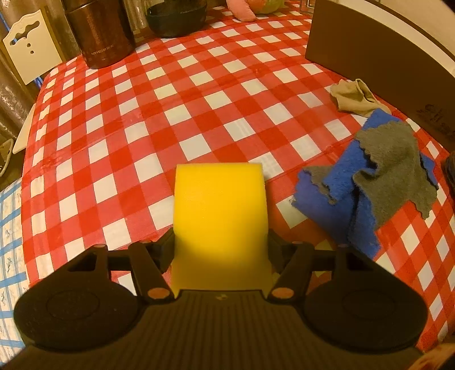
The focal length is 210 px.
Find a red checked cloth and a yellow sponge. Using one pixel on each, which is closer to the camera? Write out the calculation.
Red checked cloth: pixel (233, 90), depth ≈ 25.9 cm
Yellow sponge: pixel (220, 208), depth ≈ 14.2 cm
Compare the depths: 14.2 < 25.9
Closer to the camera: yellow sponge
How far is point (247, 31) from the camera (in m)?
0.333
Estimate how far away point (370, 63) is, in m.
0.216
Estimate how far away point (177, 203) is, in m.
0.144
